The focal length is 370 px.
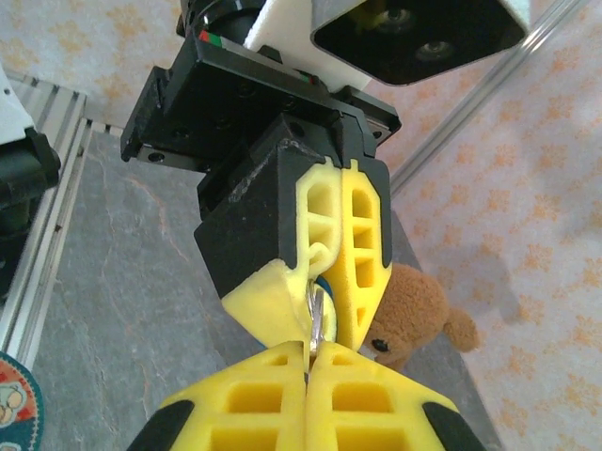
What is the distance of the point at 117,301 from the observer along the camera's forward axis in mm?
457

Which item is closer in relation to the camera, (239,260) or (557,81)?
(239,260)

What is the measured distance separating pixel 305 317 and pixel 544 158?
748mm

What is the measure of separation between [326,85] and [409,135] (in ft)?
2.573

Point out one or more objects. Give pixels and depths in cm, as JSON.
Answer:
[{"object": "key", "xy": [316, 314], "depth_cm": 10.5}]

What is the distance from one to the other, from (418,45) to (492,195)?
0.753m

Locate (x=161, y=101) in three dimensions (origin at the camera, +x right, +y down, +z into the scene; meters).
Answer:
(-0.046, -0.039, 0.117)

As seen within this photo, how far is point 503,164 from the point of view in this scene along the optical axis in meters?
0.751

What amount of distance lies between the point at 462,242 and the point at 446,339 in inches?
8.23

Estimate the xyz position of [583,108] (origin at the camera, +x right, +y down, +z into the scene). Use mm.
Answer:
(494, -202, 645)

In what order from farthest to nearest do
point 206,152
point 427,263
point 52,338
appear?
point 427,263 → point 52,338 → point 206,152

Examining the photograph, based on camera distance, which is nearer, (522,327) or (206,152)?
(206,152)

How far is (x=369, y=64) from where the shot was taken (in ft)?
0.351

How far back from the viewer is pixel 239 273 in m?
0.117

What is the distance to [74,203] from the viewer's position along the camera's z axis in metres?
0.512

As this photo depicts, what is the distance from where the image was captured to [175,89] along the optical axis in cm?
10.8

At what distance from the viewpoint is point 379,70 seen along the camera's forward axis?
111 millimetres

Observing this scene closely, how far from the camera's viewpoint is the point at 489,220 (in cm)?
75.3
